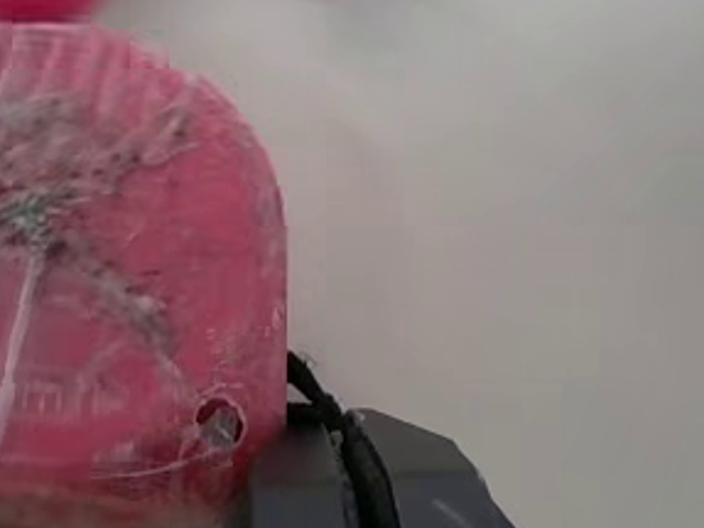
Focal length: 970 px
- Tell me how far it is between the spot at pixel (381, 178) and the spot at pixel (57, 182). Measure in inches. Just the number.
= 2
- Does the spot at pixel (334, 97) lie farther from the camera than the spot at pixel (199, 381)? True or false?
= True
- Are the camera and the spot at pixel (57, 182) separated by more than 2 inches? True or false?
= True
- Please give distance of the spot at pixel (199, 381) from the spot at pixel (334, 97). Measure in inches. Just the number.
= 2
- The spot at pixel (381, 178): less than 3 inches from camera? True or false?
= False
